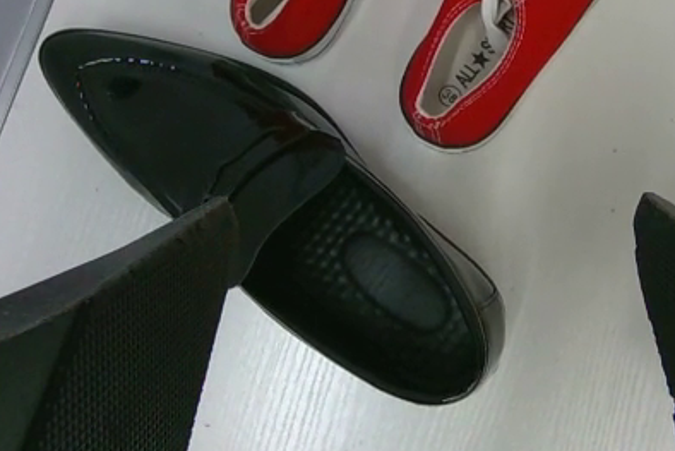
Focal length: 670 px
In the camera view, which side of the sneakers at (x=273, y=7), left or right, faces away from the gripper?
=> left
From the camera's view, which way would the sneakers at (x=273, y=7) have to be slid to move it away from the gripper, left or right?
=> left
